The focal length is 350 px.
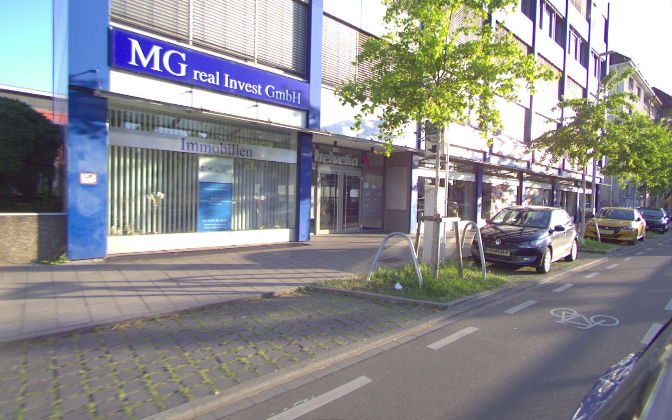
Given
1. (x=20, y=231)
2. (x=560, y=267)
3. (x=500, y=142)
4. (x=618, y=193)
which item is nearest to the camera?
(x=20, y=231)

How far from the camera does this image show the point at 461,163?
681 inches

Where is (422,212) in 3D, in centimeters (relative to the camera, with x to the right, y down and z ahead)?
(173, 12, 657)

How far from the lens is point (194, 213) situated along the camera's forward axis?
352 inches

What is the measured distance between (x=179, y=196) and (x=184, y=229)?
30.9 inches

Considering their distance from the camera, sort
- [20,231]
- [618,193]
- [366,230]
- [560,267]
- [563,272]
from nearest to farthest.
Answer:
1. [20,231]
2. [563,272]
3. [560,267]
4. [366,230]
5. [618,193]

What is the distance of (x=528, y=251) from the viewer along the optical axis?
24.9 feet

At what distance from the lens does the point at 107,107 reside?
759cm

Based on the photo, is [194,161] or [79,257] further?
[194,161]

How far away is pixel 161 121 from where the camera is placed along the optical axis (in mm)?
8060

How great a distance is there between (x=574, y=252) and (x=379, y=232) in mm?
5884

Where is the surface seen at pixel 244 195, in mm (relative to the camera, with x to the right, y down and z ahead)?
(-2382, -287, 9492)

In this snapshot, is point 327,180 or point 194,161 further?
point 327,180

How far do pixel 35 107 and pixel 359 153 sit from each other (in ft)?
32.1

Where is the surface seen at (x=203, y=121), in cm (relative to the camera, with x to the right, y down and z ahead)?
(-320, -203, 873)

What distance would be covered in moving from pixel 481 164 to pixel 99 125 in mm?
16151

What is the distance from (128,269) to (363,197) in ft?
29.1

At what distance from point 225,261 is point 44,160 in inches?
204

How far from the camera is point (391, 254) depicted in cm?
848

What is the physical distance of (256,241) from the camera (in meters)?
9.18

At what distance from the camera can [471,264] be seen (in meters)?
7.57

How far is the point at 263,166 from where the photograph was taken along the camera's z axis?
32.2 ft

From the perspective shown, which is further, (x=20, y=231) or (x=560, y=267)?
(x=560, y=267)
